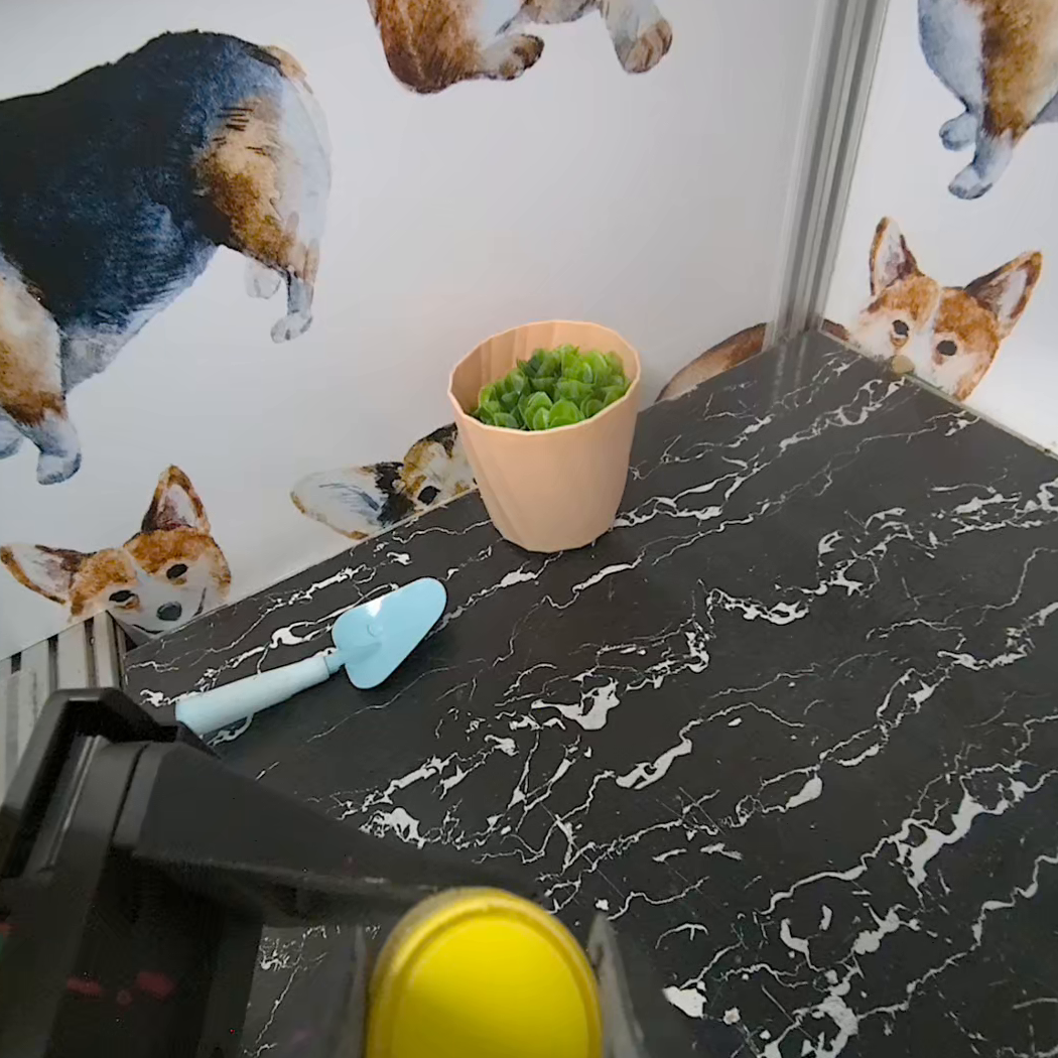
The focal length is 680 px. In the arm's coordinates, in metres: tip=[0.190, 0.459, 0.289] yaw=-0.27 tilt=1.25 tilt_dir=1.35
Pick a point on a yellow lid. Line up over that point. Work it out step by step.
Yellow lid: pixel (482, 1032)
Going straight down, the gripper lands at: (495, 970)
Gap right in the picture ≈ -0.001 m
Gap up in the picture ≈ -0.009 m
Picture right, in the arm's axes = (cos(yaw), sin(yaw)) = (cos(-0.27), sin(-0.27)) = (0.964, -0.267)
Picture up, in the arm's axes = (-sin(yaw), cos(yaw)) = (0.267, 0.964)
Move = gap right × picture right + gap up × picture up = -0.001 × (0.964, -0.267) + (-0.009) × (0.267, 0.964) = (-0.003, -0.008) m
Goal = tip + move = (0.190, 0.459) + (-0.003, -0.008) = (0.187, 0.451) m
Length of the move = √((-0.003)² + (-0.008)²) = 0.009 m
Lined up already (within 0.02 m)? 0.009 < 0.02, so yes
